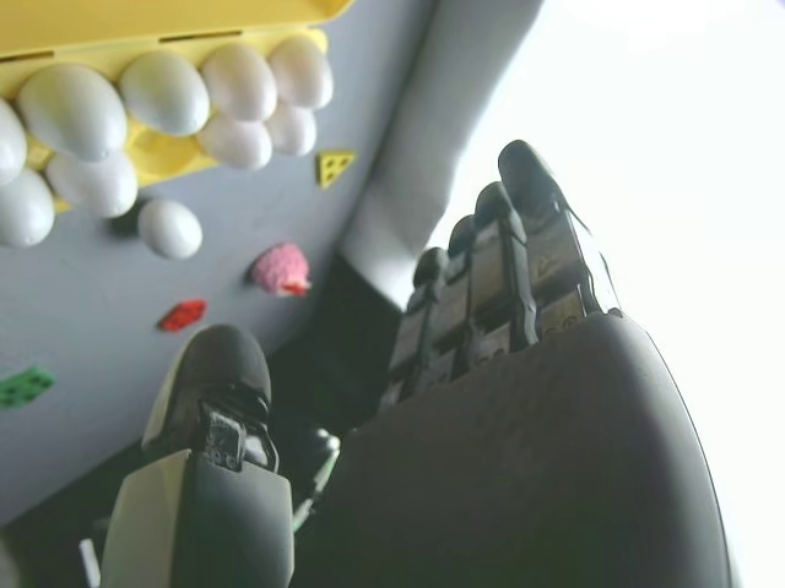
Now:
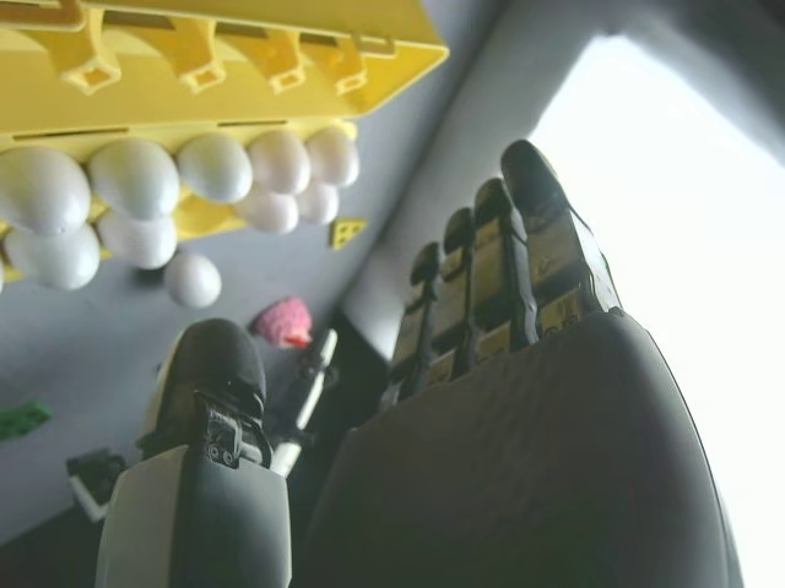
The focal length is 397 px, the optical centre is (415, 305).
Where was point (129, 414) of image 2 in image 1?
[136, 371]
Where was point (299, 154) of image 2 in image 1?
[262, 73]
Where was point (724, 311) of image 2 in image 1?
[743, 224]
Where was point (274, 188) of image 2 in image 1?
[237, 114]
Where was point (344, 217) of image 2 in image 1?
[328, 148]
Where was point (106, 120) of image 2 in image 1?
[24, 43]
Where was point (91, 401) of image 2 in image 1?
[93, 361]
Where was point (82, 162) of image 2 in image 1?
[8, 97]
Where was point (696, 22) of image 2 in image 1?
out of view
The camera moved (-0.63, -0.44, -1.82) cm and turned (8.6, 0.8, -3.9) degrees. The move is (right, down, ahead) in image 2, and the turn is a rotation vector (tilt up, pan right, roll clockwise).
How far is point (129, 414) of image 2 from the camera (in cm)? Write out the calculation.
Match in image 1: (136, 371)
Lens distortion: small
With the camera's turn undone = (136, 371) rotated by (-8.6, -0.8, 3.9) degrees = (112, 415)
Parallax in x = 112 - 129 = -17 px
Pixels from centre = 112 - 415 = -303 px
Depth = (focal length * move right - pixels from centre * move ahead) / parallax = (397 * (-0.63) - (-303) * (-1.82)) / (-17) = (-250.11 - 551.46) / (-17) = -801.57 / (-17) = 47.2 cm
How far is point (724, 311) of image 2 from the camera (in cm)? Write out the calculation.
Match in image 1: (743, 224)
Lens distortion: small
With the camera's turn undone = (743, 224) rotated by (-8.6, -0.8, 3.9) degrees = (732, 307)
Parallax in x = 732 - 724 = 8 px, too small to triangulate
Depth by eye: about 35.3 cm
